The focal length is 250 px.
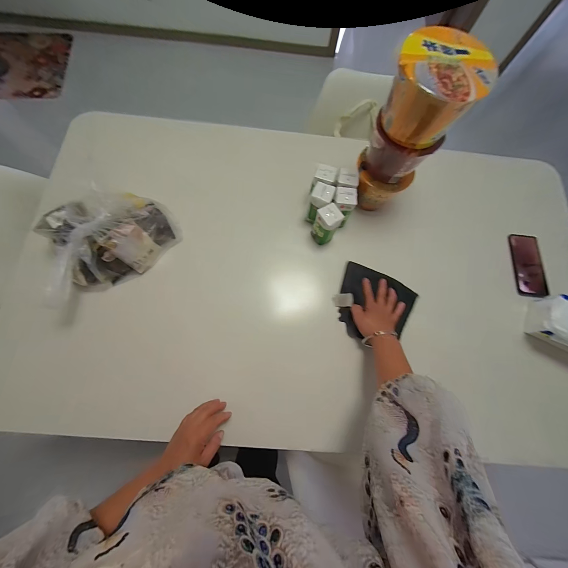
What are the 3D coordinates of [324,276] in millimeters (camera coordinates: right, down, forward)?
(101, -19, 629)

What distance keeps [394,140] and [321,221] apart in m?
0.194

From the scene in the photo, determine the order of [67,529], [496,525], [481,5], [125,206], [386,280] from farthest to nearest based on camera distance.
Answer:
[481,5] → [386,280] → [125,206] → [67,529] → [496,525]

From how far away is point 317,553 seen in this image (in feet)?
0.733

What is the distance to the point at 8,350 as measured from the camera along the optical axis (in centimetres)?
54.6

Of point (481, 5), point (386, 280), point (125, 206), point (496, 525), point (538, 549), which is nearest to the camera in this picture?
point (496, 525)

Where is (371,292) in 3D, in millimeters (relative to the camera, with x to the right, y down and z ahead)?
(202, 19, 579)

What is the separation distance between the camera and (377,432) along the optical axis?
33.3 cm

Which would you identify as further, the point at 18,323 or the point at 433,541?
the point at 18,323

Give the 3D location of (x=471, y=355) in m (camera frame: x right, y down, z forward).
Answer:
(0.669, 0.255, 0.897)

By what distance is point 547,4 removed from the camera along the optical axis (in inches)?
62.72

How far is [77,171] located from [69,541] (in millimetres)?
753

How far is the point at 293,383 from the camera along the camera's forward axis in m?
0.611

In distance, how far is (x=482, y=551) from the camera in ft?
0.635

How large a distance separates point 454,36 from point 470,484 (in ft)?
1.975

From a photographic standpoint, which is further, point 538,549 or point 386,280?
point 538,549

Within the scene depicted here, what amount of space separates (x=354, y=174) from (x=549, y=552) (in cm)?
190.8

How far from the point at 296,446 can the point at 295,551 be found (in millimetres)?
361

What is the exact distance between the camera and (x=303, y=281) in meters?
0.648

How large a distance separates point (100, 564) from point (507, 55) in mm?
3033

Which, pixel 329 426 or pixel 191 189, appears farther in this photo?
pixel 191 189

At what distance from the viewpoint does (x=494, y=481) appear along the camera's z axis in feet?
4.344

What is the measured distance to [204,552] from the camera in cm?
20.7
